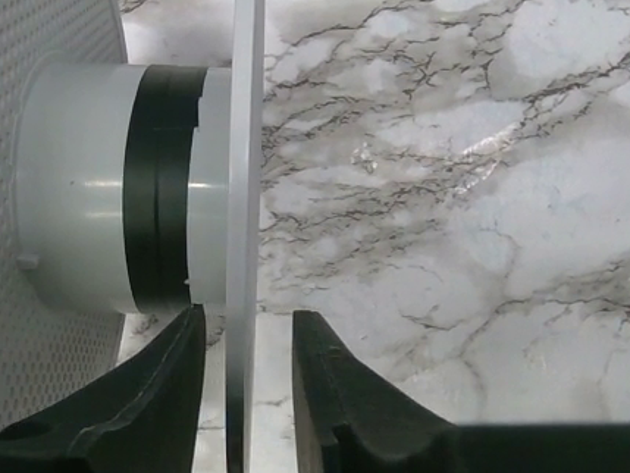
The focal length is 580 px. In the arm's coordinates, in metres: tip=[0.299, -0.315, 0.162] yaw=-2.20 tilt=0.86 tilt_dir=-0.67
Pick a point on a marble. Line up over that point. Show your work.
Marble: at (502, 118)
Spot straight below the gripper: (252, 326)
Gap right in the picture ≈ 0.129 m
Gap up in the picture ≈ 0.086 m
Picture right, in the arm's axes = (cos(yaw), sin(yaw)) = (cos(-2.20), sin(-2.20)) = (-0.589, -0.808)
Picture up, in the arm's axes = (-sin(yaw), cos(yaw)) = (0.808, -0.589)
Move = gap right × picture right + gap up × picture up = 0.129 × (-0.589, -0.808) + 0.086 × (0.808, -0.589) = (-0.006, -0.155) m
New position = tip + move = (0.299, -0.315) + (-0.006, -0.155) = (0.293, -0.470) m
Distance to move = √((-0.006)² + (-0.155)²) = 0.155 m
Already lined up (within 0.02 m)? 0.155 ≥ 0.02, so no
